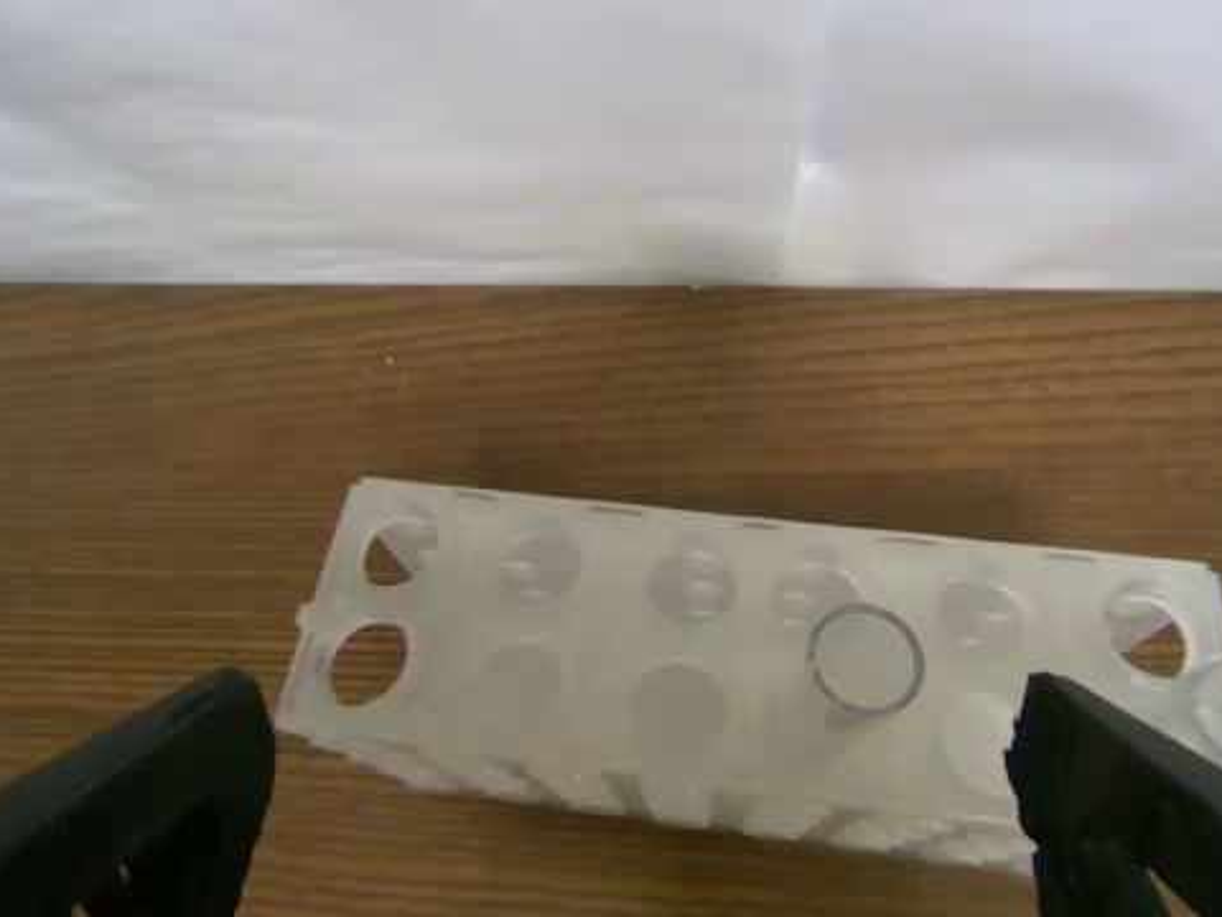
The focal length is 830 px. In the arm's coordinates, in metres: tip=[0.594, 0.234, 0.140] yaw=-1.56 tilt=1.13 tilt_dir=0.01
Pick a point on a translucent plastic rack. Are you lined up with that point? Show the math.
Translucent plastic rack: at (701, 671)
Going straight down, the gripper lands at: (670, 800)
Error right in the image ≈ 0.005 m
Error up in the image ≈ 0.023 m
Image right, in the arm's axes = (cos(yaw), sin(yaw)) = (cos(-1.56), sin(-1.56)) = (0.011, -1.000)
Image up, in the arm's axes = (-sin(yaw), cos(yaw)) = (1.000, 0.011)
Move = error right × image right + error up × image up = 0.005 × (0.011, -1.000) + 0.023 × (1.000, 0.011) = (0.023, -0.005) m
Goal = tip + move = (0.594, 0.234) + (0.023, -0.005) = (0.617, 0.229) m
Distance to move = √(0.023² + (-0.005)²) = 0.024 m
Lined up (within 0.02 m)? 0.024 ≥ 0.02, so no
